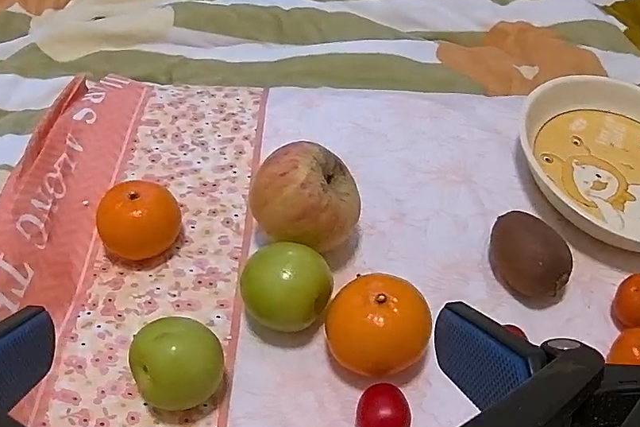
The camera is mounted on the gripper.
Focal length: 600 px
### Determine which object is narrower in real life: the cherry tomato at column 380, row 408 or the green apple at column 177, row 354.
The cherry tomato.

### State which way the green apple must move sideways for it to be horizontally centred in the photo.
Right.

### To reach the bowl at column 632, row 171, does the cherry tomato at column 380, row 408 need to go left or right, judging by the image?
Right.

### Judging by the image, which way, down or up, should the green apple go to reach the bowl at column 632, row 171?
Up.

### Pretend the robot grabs the green apple and brings it to the orange at column 375, row 318. Does the gripper carry it left or right in the frame?
Right.

